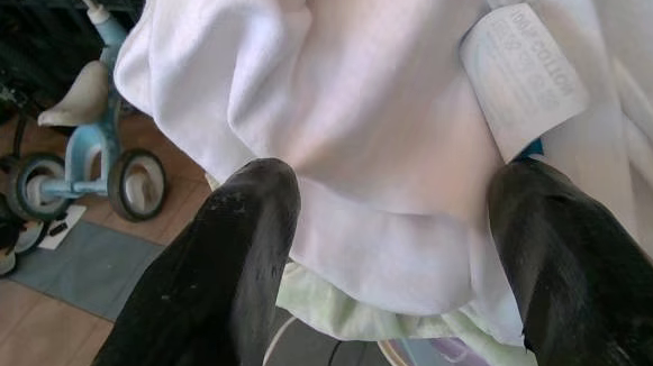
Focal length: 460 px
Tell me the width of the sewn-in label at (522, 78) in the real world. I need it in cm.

2.0 cm

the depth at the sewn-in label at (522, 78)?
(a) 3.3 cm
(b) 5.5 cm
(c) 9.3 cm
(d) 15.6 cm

c

